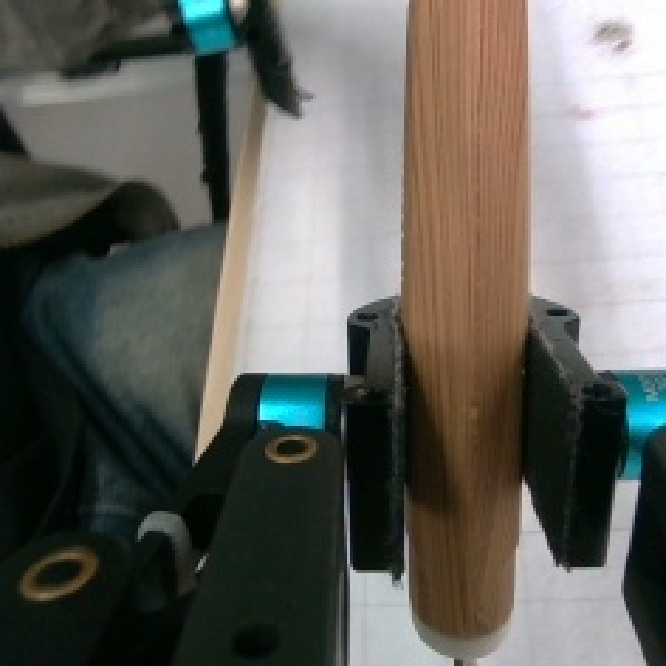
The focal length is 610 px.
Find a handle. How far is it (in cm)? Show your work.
Position in the image: (464, 314)
Edge pixels: (404, 323), (526, 323)
Apparent size = 526 - 404 = 122 px
Actual size ~ 1.7 cm
Distance from the camera = focal length * actual size / apparent size = 610 * 1.7 / 122 = 8.5 cm
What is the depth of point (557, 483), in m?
0.077
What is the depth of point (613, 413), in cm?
7.0
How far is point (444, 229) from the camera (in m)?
0.081
